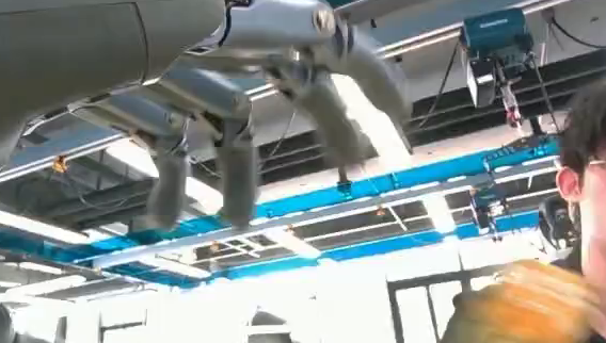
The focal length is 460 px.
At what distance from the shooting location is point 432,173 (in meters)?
3.969

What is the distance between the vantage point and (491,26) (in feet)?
6.298

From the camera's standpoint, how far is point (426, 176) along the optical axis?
398.9cm

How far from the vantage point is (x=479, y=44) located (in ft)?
6.406

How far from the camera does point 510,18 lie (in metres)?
1.912

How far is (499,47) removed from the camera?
77.13 inches

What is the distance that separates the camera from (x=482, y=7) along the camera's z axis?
7.133 ft

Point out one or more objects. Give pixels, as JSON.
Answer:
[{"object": "card", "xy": [522, 323]}]
